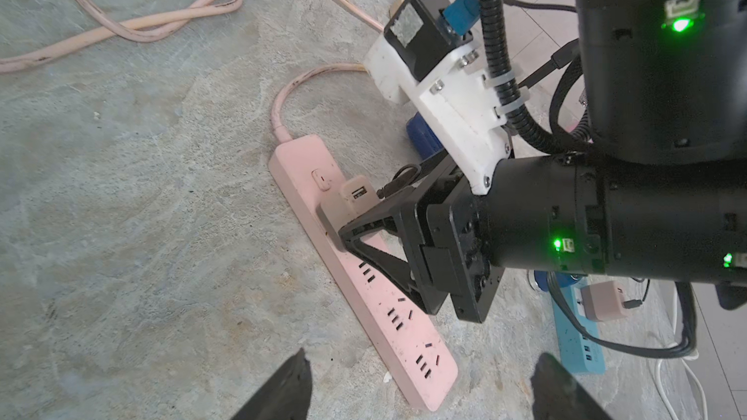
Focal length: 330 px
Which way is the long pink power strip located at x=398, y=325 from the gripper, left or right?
left

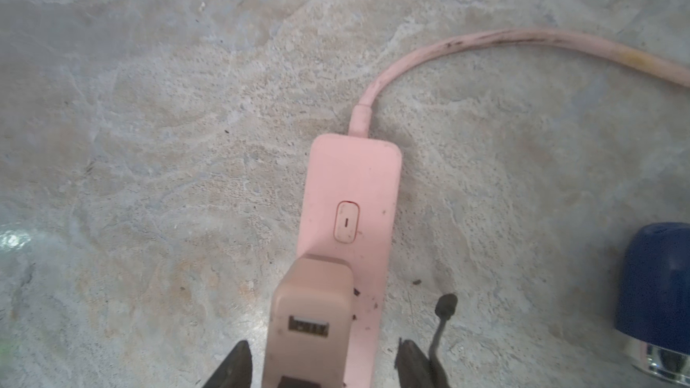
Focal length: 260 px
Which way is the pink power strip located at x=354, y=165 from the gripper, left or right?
right

